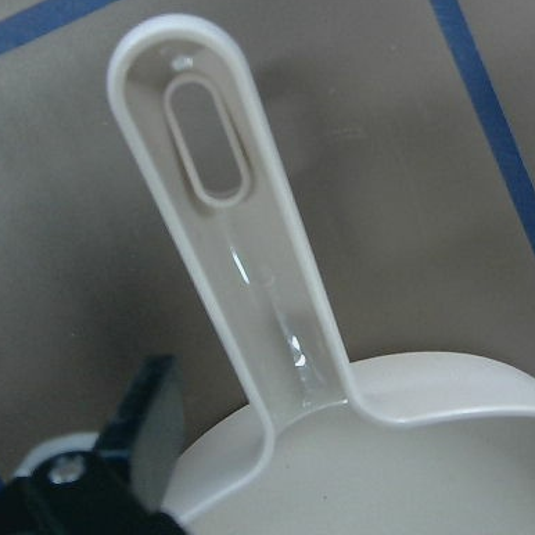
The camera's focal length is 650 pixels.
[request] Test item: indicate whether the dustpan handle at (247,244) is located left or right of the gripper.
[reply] Left
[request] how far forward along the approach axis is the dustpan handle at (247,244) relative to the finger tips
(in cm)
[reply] About 8.7 cm
